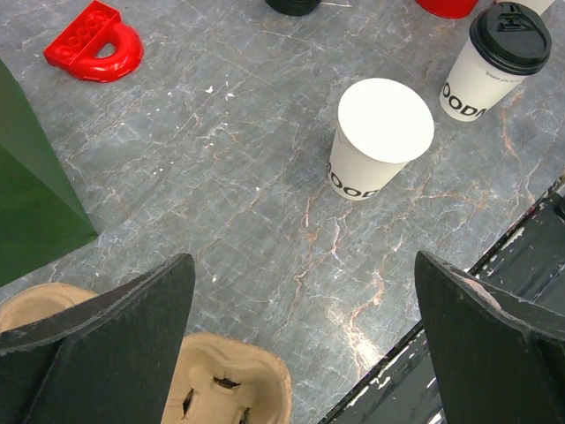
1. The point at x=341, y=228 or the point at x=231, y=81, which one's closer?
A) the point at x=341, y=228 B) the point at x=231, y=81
A
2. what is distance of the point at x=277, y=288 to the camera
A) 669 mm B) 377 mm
B
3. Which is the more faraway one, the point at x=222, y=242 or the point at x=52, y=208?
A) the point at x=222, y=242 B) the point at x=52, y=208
A
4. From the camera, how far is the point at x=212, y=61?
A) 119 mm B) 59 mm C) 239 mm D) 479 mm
D
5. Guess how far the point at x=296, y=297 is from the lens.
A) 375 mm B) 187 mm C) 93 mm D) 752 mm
A
